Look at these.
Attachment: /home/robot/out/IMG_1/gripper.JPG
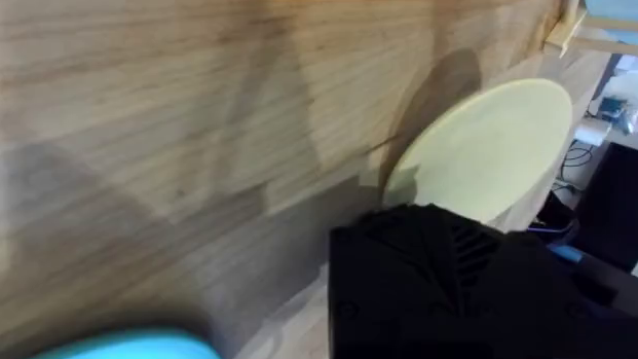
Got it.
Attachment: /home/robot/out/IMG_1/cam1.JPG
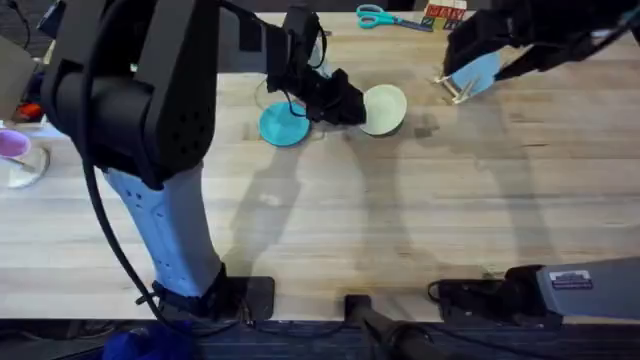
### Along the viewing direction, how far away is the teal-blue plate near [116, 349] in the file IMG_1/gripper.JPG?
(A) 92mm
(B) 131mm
A

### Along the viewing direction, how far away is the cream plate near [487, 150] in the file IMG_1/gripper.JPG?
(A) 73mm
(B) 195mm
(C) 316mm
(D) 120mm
B

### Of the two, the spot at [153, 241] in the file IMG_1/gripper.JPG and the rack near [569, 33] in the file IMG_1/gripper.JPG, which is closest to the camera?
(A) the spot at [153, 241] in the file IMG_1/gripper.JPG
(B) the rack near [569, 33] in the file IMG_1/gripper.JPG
A

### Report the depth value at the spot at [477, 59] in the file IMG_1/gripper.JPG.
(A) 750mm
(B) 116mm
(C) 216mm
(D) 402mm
C

